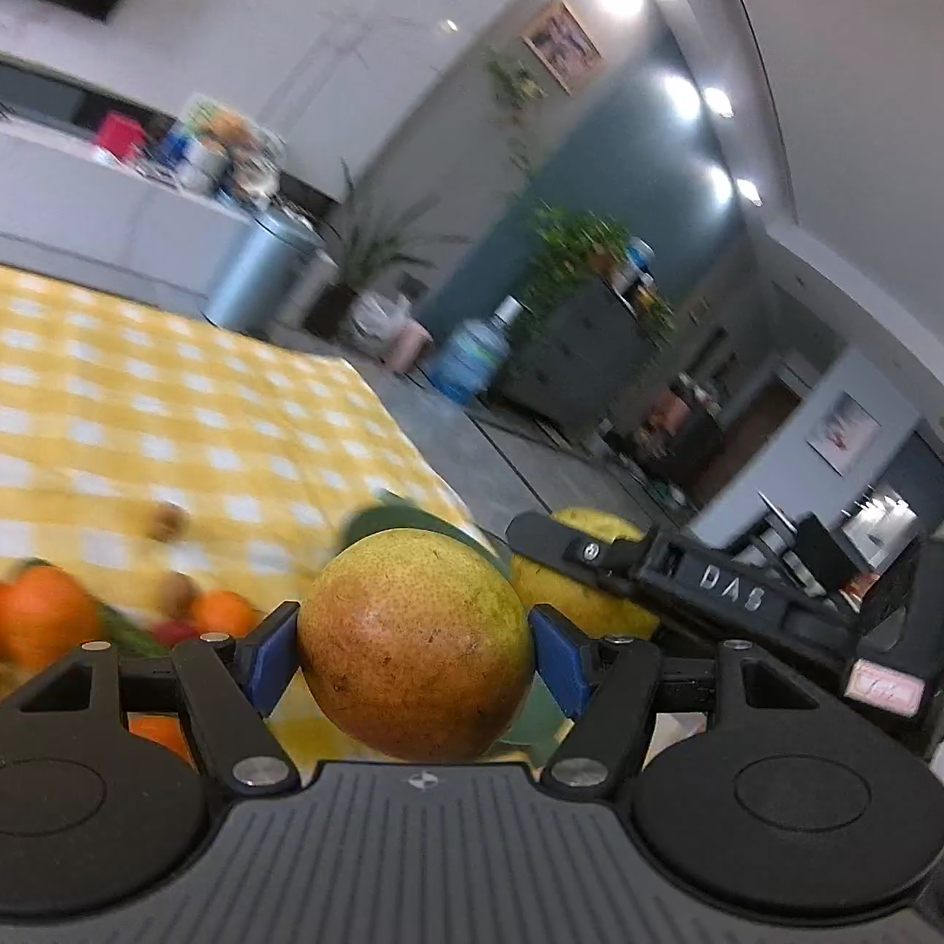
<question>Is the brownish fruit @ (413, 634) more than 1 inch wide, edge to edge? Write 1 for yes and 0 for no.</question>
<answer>1</answer>
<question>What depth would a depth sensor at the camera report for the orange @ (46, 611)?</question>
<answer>Estimated at 6.7 inches.</answer>
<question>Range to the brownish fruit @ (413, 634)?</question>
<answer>It's 4.5 inches away.</answer>
